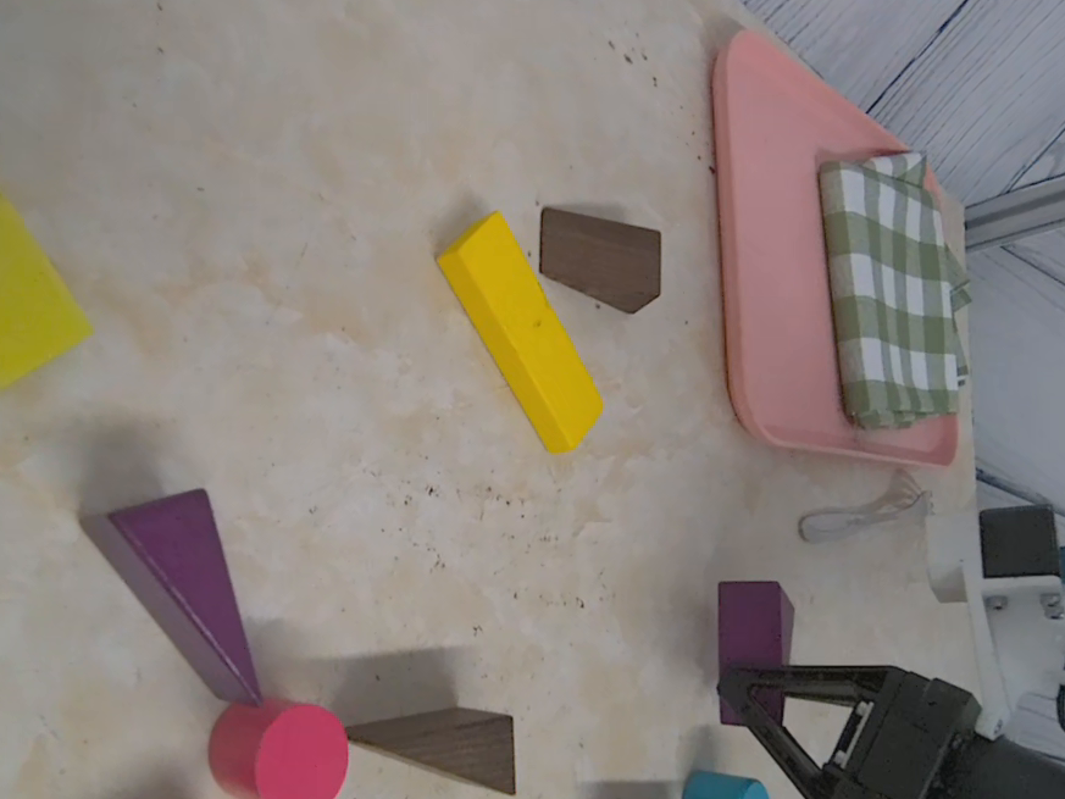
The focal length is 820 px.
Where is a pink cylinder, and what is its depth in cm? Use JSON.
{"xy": [277, 744], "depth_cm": 22.5}
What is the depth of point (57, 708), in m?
0.216
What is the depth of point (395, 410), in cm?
29.8
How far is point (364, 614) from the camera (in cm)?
28.1
